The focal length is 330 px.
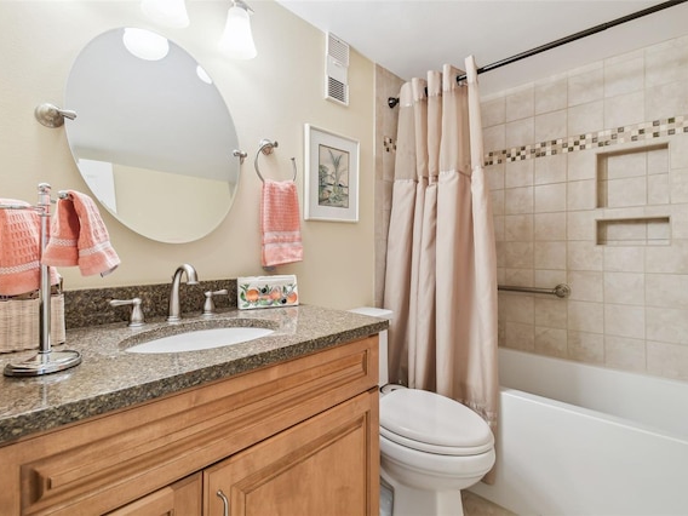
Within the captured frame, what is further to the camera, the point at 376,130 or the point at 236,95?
the point at 376,130

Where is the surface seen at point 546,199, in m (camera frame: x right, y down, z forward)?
(1.26, -0.37, 2.04)

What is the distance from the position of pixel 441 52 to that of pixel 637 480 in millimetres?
2074

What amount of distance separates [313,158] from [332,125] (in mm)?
235

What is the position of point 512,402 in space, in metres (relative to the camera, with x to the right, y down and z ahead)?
(0.76, 0.65, 1.48)

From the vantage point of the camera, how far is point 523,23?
1.54 meters

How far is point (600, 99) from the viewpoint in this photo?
1.85m

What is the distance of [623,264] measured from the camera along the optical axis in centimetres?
180

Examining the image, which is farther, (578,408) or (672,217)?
(672,217)

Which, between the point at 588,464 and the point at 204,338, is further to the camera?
the point at 588,464

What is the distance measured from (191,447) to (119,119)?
980 mm

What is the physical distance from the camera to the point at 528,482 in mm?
1420

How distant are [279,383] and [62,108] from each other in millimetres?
958

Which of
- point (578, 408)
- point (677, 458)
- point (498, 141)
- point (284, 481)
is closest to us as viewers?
point (284, 481)

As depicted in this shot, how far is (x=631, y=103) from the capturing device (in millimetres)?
1755

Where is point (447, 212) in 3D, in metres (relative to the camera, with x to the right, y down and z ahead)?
(0.52, -0.23, 1.64)

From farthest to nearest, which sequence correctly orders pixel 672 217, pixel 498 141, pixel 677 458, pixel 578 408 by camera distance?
pixel 498 141 → pixel 672 217 → pixel 578 408 → pixel 677 458

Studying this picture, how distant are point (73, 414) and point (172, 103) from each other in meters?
1.03

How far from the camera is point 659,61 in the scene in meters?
1.68

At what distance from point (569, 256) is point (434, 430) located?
56.4 inches

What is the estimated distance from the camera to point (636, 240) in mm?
1791

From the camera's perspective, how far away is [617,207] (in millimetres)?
1812

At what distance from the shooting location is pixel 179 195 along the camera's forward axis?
1171 millimetres
